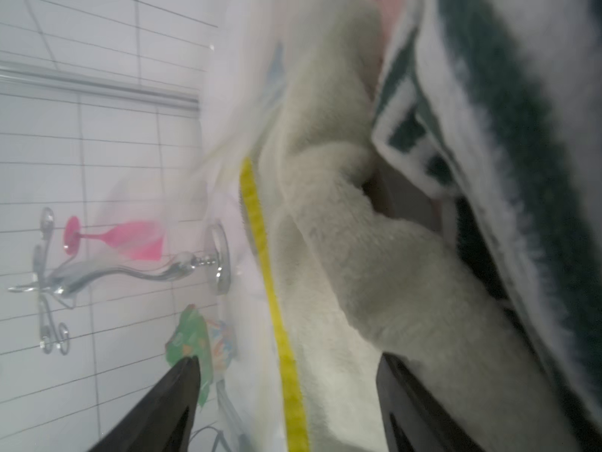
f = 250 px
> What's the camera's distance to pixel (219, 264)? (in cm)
Roughly 52.8 cm from the viewpoint.
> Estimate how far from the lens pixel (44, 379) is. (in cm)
It's 48.9 cm away.
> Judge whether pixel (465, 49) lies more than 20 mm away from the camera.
yep
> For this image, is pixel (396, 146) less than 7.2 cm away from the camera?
nope
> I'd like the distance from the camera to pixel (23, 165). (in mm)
510 mm or so.
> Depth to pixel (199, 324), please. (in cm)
46.7 cm or so.
